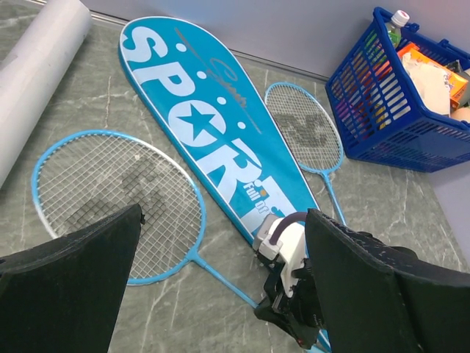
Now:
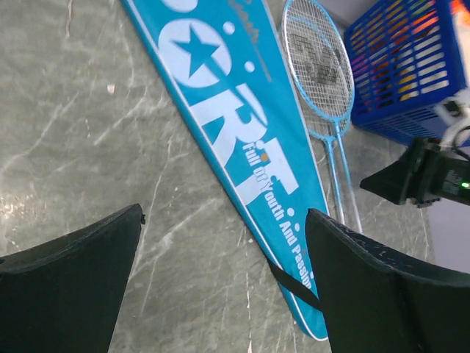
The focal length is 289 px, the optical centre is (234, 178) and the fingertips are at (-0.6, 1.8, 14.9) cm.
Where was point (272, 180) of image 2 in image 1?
[273, 210]
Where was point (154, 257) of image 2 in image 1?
[178, 280]
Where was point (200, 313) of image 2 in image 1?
[222, 329]
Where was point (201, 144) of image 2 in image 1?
[208, 188]
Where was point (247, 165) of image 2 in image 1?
[248, 200]
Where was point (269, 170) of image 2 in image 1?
[268, 203]
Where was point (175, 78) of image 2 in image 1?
[183, 142]
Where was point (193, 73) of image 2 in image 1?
[196, 136]
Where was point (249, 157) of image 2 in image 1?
[250, 193]
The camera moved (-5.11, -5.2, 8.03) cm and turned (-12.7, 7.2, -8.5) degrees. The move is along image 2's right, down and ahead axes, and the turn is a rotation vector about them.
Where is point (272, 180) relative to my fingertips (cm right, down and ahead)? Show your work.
Same point in image 1: (273, 210)
Lens distortion: small
Without the rotation = (273, 210) rotated by (12.7, -7.2, 8.5) degrees = (236, 149)
Shift in x = 236 - 272 = -36 px
Pixels from centre = 236 - 234 = 2 px
Depth = (focal length * move right - pixels from centre * move ahead) / shift = (289 * (-5.11) - 2 * 8.03) / (-36) = (-1476.79 - 16.06) / (-36) = -1492.85 / (-36) = 41.5 cm
Right of the camera = (x - centre x) * depth / focal length = (272 - 234) * 41.5 / 289 = 5.5 cm
Down from the camera = (y - centre y) * depth / focal length = (180 - 178) * 41.5 / 289 = 0.3 cm
Offset = (right, down, depth) - fingertips = (5.5, 0.3, 41.5) - (-0.6, 1.8, 14.9) = (6.1, -1.5, 26.6) cm
Is that point where the fingertips would close? no
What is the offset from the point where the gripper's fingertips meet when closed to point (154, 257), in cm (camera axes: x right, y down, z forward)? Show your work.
Same point in image 1: (178, 280)
Lens distortion: small
Without the rotation = (178, 280) rotated by (12.7, -7.2, 8.5) degrees = (133, 203)
Shift in y = 203 - 257 = -54 px
Pixels from centre = 203 - 178 = 25 px
Depth = (focal length * move down - pixels from centre * move ahead) / shift = (289 * (-5.2) - 25 * 8.03) / (-54) = (-1502.8 - 200.75) / (-54) = -1703.55 / (-54) = 31.5 cm
Right of the camera = (x - centre x) * depth / focal length = (154 - 234) * 31.5 / 289 = -8.7 cm
Down from the camera = (y - centre y) * depth / focal length = (257 - 178) * 31.5 / 289 = 8.6 cm
Offset = (right, down, depth) - fingertips = (-8.7, 8.6, 31.5) - (-0.6, 1.8, 14.9) = (-8.1, 6.8, 16.6) cm
Is that point where the fingertips would close? no
